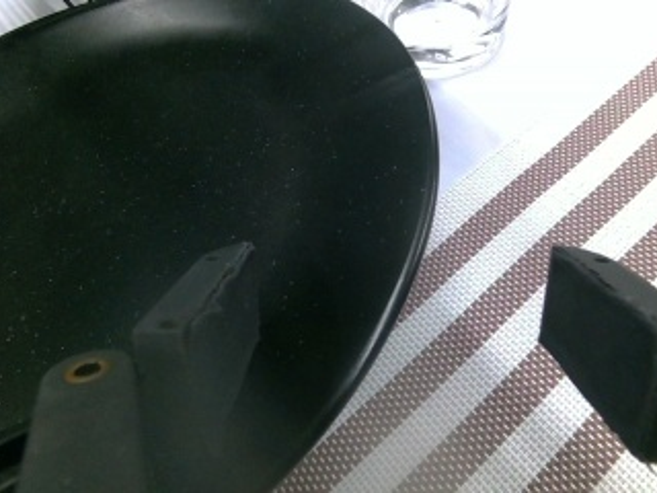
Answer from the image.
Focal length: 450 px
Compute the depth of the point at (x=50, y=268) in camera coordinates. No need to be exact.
I'd estimate 0.16 meters.
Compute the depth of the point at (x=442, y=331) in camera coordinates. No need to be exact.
I'd estimate 0.14 meters.
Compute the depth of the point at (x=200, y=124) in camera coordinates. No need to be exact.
I'd estimate 0.18 meters.
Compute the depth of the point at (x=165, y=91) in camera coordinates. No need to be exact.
I'd estimate 0.19 meters.
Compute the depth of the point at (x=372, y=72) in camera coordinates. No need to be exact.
I'd estimate 0.14 meters.
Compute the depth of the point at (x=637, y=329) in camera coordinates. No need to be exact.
I'd estimate 0.06 meters.
